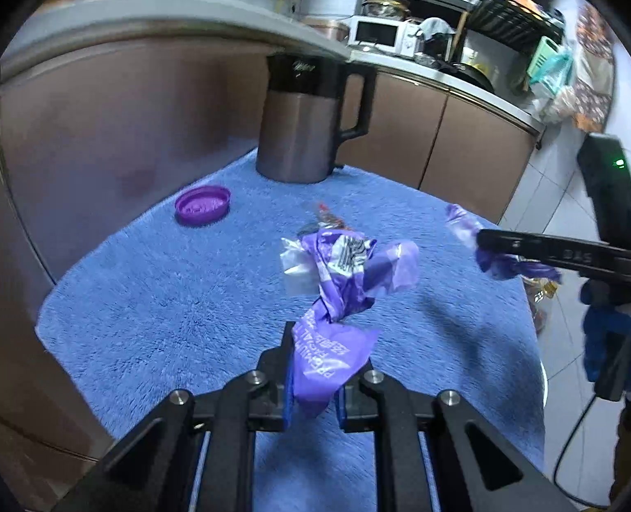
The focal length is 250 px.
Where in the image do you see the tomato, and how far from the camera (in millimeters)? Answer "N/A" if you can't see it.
N/A
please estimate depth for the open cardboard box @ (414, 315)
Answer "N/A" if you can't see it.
N/A
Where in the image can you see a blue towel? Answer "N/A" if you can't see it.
(154, 297)
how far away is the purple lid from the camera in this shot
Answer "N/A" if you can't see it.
350 mm
